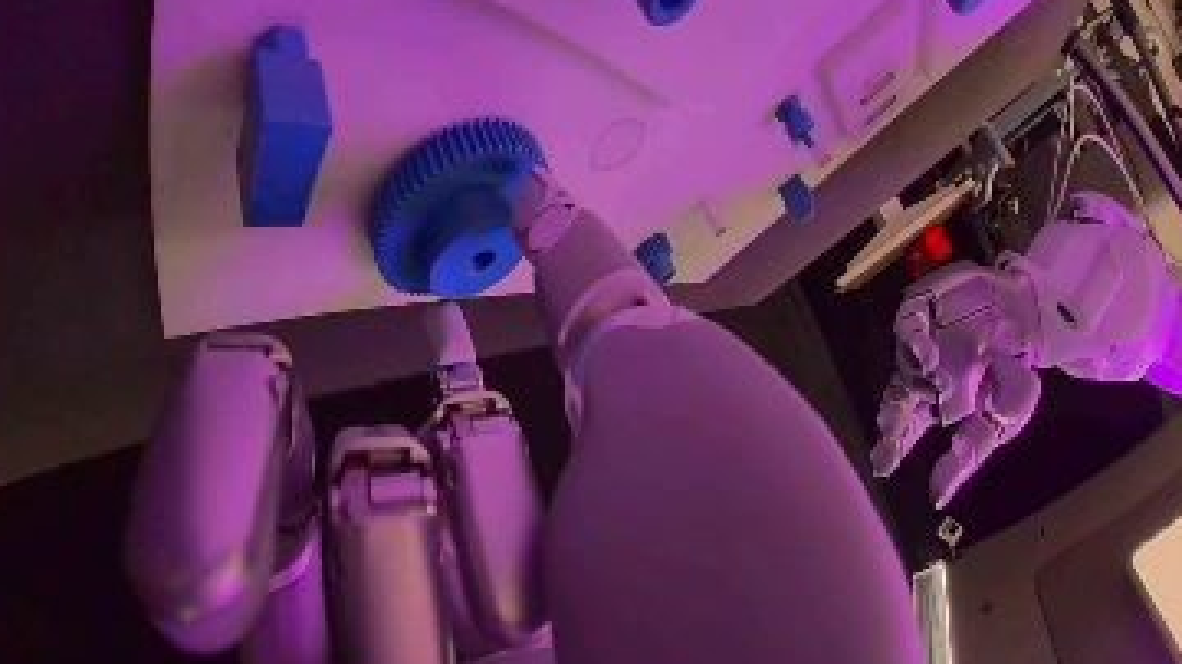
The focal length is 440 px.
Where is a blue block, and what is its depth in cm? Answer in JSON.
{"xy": [284, 126], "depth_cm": 5.8}
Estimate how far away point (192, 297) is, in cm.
10.3
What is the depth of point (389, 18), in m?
0.076
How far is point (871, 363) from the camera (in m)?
2.311
